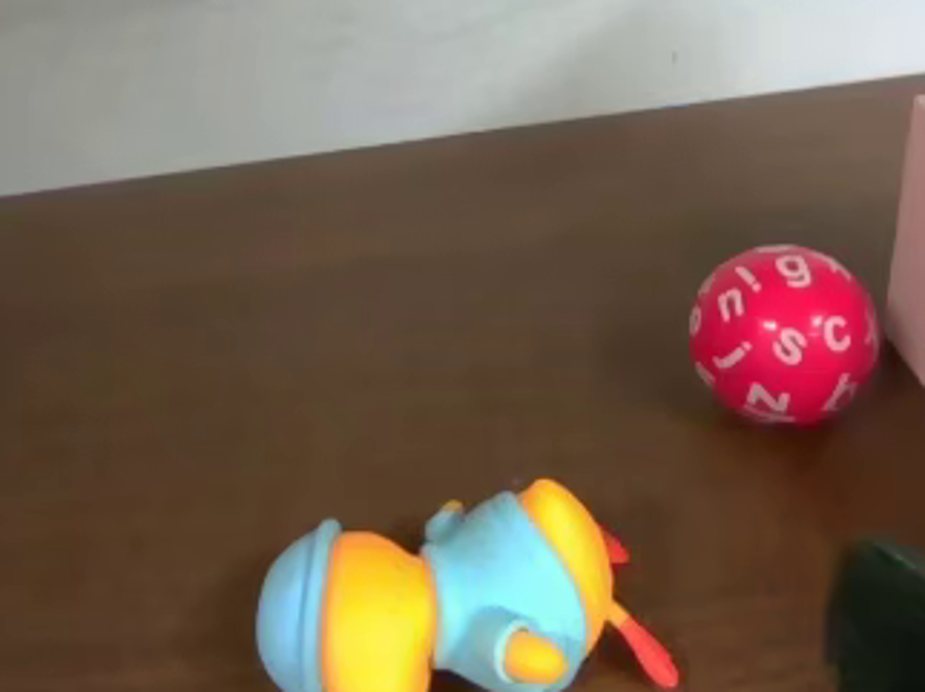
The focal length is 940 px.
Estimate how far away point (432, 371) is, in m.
0.408
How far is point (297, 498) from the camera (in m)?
0.352
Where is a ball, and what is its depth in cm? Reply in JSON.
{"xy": [785, 334], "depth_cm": 31.7}
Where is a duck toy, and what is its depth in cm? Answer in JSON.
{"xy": [449, 607], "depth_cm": 25.2}
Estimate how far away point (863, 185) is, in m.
0.489
